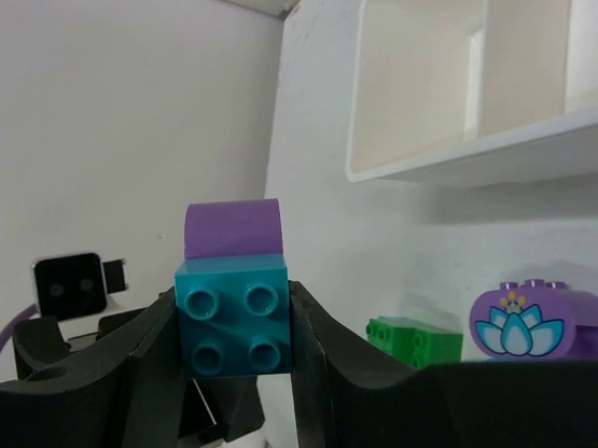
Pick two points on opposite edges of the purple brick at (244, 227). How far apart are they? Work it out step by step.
Physical span ≈ 3.2 cm
Edges: (184, 231), (281, 226)
Apparent span = √((281 − 184)² + (231 − 226)²) = 97 px
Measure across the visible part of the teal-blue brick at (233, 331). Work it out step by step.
Physical span ≈ 3.3 cm
Edges: (230, 257), (236, 375)
Apparent span = √((236 − 230)² + (375 − 257)²) = 118 px
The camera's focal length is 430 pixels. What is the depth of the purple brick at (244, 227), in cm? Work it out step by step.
Distance from the camera = focal length × physical span / apparent span = 430 × 3.2 / 97 = 14.2 cm
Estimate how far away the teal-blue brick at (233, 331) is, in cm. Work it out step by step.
Distance from the camera = focal length × physical span / apparent span = 430 × 3.3 / 118 = 12.0 cm
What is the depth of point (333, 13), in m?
0.57
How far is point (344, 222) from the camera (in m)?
0.48
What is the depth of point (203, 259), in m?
0.13
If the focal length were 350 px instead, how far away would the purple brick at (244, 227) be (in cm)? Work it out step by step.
Distance from the camera = focal length × physical span / apparent span = 350 × 3.2 / 97 = 11.5 cm
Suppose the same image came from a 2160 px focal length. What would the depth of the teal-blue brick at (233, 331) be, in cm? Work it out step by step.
Distance from the camera = focal length × physical span / apparent span = 2160 × 3.3 / 118 = 60.4 cm
